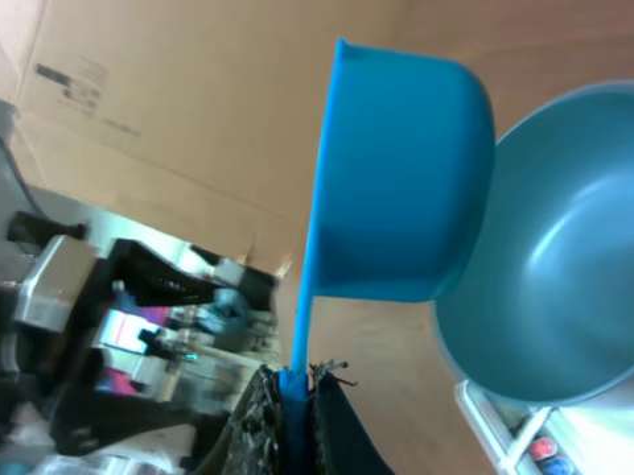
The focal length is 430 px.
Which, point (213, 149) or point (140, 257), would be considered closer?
point (140, 257)

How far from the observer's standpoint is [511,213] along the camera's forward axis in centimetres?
29.7

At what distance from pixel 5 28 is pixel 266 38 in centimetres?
49.1

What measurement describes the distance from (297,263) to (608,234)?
0.809m

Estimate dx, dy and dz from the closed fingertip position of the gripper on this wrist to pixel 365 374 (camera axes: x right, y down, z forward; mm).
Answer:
(63, 137, 445)

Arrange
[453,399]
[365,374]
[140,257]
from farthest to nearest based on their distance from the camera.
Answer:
[365,374]
[453,399]
[140,257]

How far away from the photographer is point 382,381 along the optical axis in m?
0.498

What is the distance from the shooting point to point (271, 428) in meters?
0.065

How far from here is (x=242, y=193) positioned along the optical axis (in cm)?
101.4

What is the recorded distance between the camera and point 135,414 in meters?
0.262

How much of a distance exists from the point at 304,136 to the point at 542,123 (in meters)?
0.758

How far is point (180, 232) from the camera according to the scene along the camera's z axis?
1040 mm

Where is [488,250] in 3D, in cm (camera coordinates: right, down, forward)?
(11.9, 0.9, 30.1)

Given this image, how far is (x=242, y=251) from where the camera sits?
3.544 ft

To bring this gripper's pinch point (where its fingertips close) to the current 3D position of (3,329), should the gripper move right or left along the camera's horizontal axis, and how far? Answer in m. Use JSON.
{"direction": "left", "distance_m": 0.199}

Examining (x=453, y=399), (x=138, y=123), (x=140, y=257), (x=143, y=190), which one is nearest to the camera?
(x=140, y=257)

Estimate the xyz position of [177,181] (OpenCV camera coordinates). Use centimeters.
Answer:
(-32.1, -13.0, 97.7)

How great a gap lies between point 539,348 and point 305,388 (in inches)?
9.34

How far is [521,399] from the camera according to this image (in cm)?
20.9

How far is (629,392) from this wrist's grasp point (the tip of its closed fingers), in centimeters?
15.7

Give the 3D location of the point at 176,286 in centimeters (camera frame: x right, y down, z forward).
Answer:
(-11.2, 3.9, 33.9)

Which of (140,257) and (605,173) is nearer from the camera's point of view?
(605,173)

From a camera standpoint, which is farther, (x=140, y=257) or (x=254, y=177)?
(x=254, y=177)

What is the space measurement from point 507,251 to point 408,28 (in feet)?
2.514

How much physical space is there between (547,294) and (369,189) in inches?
9.34

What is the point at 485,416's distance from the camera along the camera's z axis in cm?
32.2

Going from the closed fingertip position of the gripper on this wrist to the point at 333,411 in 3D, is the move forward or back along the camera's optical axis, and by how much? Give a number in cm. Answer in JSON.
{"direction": "back", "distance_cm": 2.4}
